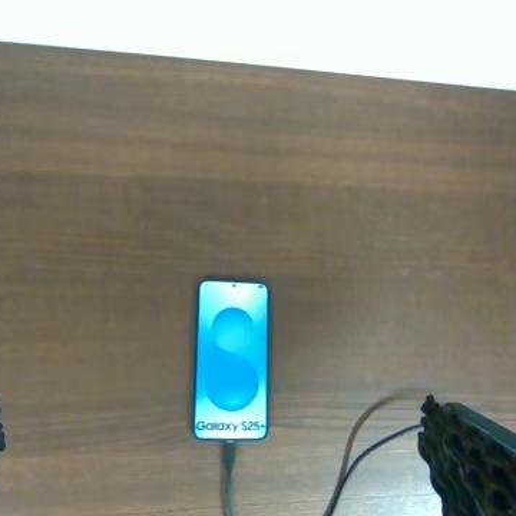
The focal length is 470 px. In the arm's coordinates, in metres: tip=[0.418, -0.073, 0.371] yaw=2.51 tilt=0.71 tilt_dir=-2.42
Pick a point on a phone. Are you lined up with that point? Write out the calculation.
Phone: pixel (234, 301)
Going straight down, the gripper lands at: (148, 380)
Offset right in the image ~ 0.085 m
Offset up in the image ~ 0.081 m
Image right, in the arm's axes = (cos(yaw), sin(yaw)) = (cos(2.51), sin(2.51)) = (-0.807, 0.590)
Image up, in the arm's axes = (-sin(yaw), cos(yaw)) = (-0.590, -0.807)
Move = offset right * image right + offset up * image up = 0.085 * (-0.807, 0.590) + 0.081 * (-0.590, -0.807) = (-0.116, -0.015) m
Target = tip + move = (0.418, -0.073) + (-0.116, -0.015) = (0.302, -0.088) m
Distance to move = sqrt((-0.116)**2 + (-0.015)**2) = 0.117 m
Lined up (within 0.02 m)? 0.117 >= 0.02, so no
